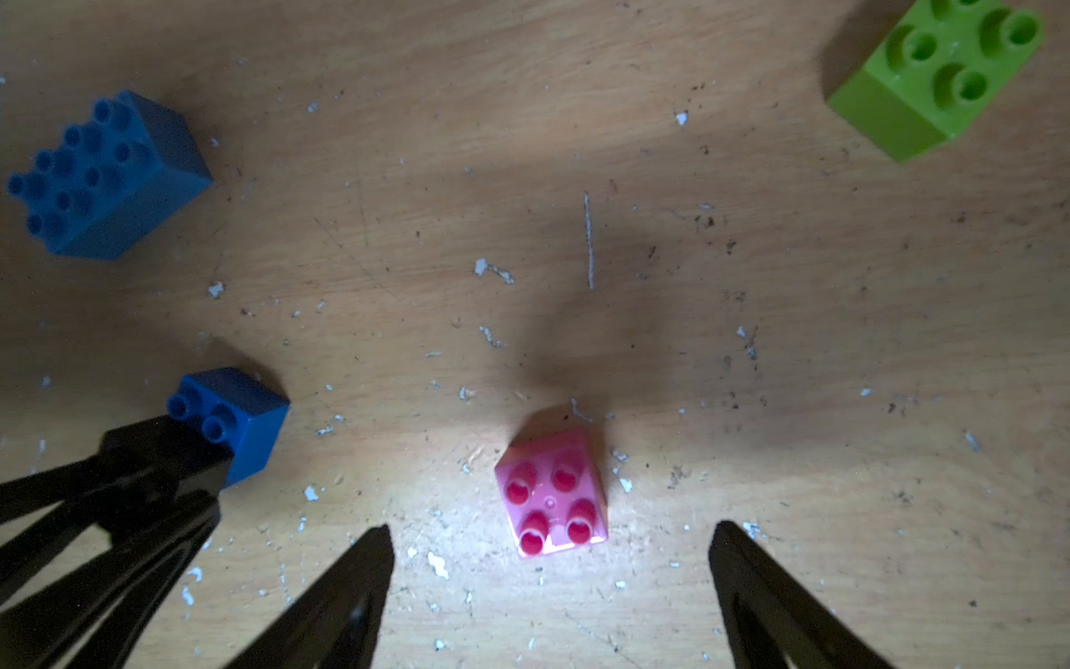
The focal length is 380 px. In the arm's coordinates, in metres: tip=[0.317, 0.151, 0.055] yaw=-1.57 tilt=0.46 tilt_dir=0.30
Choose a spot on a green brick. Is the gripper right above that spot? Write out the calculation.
Green brick: pixel (956, 47)
Going straight down, the gripper lands at: (554, 494)
Offset right in the picture ~ 0.109 m
Offset up in the picture ~ 0.123 m
Picture right, in the arm's axes = (cos(yaw), sin(yaw)) = (cos(-1.57), sin(-1.57)) = (0.001, -1.000)
Picture up, in the arm's axes = (-sin(yaw), cos(yaw)) = (1.000, 0.001)
Move = offset right * picture right + offset up * picture up = 0.109 * (0.001, -1.000) + 0.123 * (1.000, 0.001) = (0.123, -0.109) m
New position = tip + move = (0.317, 0.151) + (0.123, -0.109) = (0.440, 0.042) m
Length of the move = sqrt(0.123**2 + (-0.109)**2) = 0.164 m
Lined up (within 0.02 m)? 0.164 >= 0.02, so no
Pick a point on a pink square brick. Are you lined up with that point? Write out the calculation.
Pink square brick: pixel (548, 472)
Going straight down, the gripper lands at: (554, 494)
Offset right in the picture ~ -0.003 m
Offset up in the picture ~ 0.006 m
Picture right, in the arm's axes = (cos(yaw), sin(yaw)) = (cos(-1.57), sin(-1.57)) = (0.001, -1.000)
Picture up, in the arm's axes = (-sin(yaw), cos(yaw)) = (1.000, 0.001)
Move = offset right * picture right + offset up * picture up = -0.003 * (0.001, -1.000) + 0.006 * (1.000, 0.001) = (0.006, 0.003) m
New position = tip + move = (0.317, 0.151) + (0.006, 0.003) = (0.323, 0.154) m
Length of the move = sqrt(0.006**2 + 0.003**2) = 0.007 m
Lined up (within 0.02 m)? 0.007 < 0.02, so yes
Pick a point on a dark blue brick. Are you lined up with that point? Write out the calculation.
Dark blue brick: pixel (220, 402)
Going straight down, the gripper lands at: (554, 494)
Offset right in the picture ~ -0.127 m
Offset up in the picture ~ 0.023 m
Picture right, in the arm's axes = (cos(yaw), sin(yaw)) = (cos(-1.57), sin(-1.57)) = (0.001, -1.000)
Picture up, in the arm's axes = (-sin(yaw), cos(yaw)) = (1.000, 0.001)
Move = offset right * picture right + offset up * picture up = -0.127 * (0.001, -1.000) + 0.023 * (1.000, 0.001) = (0.023, 0.127) m
New position = tip + move = (0.317, 0.151) + (0.023, 0.127) = (0.340, 0.278) m
Length of the move = sqrt(0.023**2 + 0.127**2) = 0.129 m
Lined up (within 0.02 m)? 0.129 >= 0.02, so no
